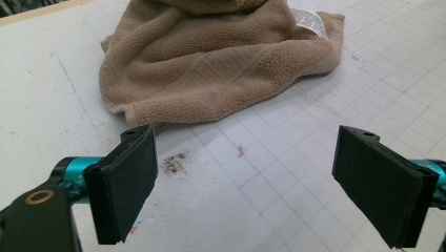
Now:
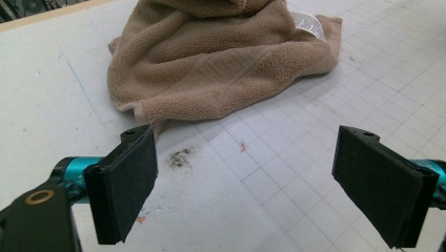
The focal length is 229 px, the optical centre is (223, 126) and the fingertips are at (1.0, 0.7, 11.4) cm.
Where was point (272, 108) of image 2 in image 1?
[271, 110]
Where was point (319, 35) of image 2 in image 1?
[320, 32]
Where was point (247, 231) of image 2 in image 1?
[244, 242]
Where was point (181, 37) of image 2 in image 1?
[176, 35]
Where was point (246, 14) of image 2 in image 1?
[245, 10]
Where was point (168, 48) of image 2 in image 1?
[163, 47]
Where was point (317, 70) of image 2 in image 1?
[318, 70]
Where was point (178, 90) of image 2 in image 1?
[173, 91]
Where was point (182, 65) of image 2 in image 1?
[177, 65]
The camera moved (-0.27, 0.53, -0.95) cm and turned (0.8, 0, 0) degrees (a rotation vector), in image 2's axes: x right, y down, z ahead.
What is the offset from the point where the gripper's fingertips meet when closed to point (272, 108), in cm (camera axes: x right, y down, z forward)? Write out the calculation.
Same point in image 1: (271, 110)
Lens distortion: small
With the camera's turn undone = (271, 110) rotated by (-0.8, 0, 0) degrees = (271, 113)
Disparity in y = 113 − 108 = 5 px, too small to triangulate
Depth by eye ≈ 22.8 cm
Right of the camera = (x − centre x) × depth / focal length = (272 − 223) × 22.8 / 229 = 4.9 cm
Down from the camera = (y − centre y) × depth / focal length = (108 − 126) × 22.8 / 229 = -1.8 cm
From the fingertips = (right, down, depth) − fingertips = (4.9, -1.8, 22.8) − (1.0, 0.7, 11.4) = (3.9, -2.5, 11.4) cm
Between the fingers? no
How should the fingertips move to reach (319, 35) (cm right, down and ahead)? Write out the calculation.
Same point in image 1: (320, 32)
Lens distortion: small
With the camera's turn undone = (320, 32) rotated by (-0.8, 0, 0) degrees = (319, 36)
Disparity in y = 36 − 35 = 1 px, too small to triangulate
Depth by eye ≈ 27.0 cm
Right of the camera = (x − centre x) × depth / focal length = (319 − 223) × 27.0 / 229 = 11.3 cm
Down from the camera = (y − centre y) × depth / focal length = (35 − 126) × 27.0 / 229 = -10.7 cm
From the fingertips = (right, down, depth) − fingertips = (11.3, -10.7, 27.0) − (1.0, 0.7, 11.4) = (10.3, -11.4, 15.6) cm
Between the fingers? no
